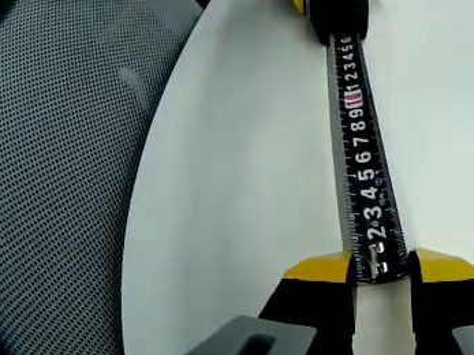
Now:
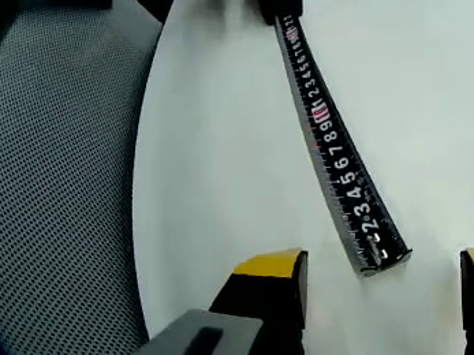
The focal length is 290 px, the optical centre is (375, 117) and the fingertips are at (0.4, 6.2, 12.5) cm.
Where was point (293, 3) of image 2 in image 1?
[356, 22]
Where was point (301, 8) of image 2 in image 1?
[365, 27]
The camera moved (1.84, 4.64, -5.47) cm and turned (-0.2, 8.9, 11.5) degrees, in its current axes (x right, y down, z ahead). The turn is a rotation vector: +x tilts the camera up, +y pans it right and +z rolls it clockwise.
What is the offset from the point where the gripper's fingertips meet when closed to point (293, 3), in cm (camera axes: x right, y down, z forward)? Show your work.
In image 1: (356, 22)
Lens distortion: too large to triangulate
Depth ≈ 25.4 cm
Right of the camera ≈ -7.9 cm
Down from the camera ≈ -10.9 cm
From the fingertips = (right, down, depth) − fingertips = (-7.9, -10.9, 25.4) − (0.4, 6.2, 12.5) = (-8.3, -17.1, 12.9) cm
Would closing now pinch that exact spot? no
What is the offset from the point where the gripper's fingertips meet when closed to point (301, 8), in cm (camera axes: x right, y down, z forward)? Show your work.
In image 1: (365, 27)
Lens distortion: too large to triangulate
Depth ≈ 26.4 cm
Right of the camera ≈ -7.3 cm
Down from the camera ≈ -10.7 cm
From the fingertips = (right, down, depth) − fingertips = (-7.3, -10.7, 26.4) − (0.4, 6.2, 12.5) = (-7.7, -16.9, 13.9) cm
Would closing now pinch that exact spot? no
